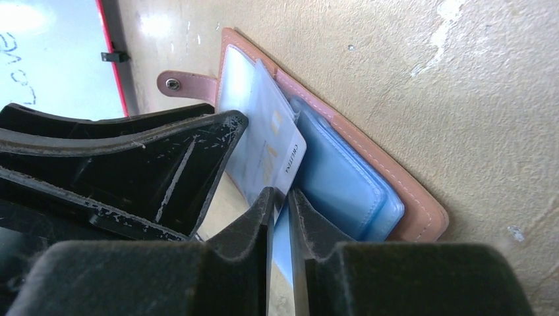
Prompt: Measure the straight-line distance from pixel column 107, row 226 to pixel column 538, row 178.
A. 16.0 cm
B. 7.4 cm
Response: A

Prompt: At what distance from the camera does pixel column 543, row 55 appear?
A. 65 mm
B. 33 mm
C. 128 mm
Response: A

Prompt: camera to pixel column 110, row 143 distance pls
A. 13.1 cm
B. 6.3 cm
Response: A

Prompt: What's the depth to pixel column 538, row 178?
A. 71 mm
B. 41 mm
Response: A

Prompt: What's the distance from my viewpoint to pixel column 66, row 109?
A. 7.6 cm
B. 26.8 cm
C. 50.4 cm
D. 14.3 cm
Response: C

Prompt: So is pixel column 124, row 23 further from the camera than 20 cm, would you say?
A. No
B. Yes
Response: B

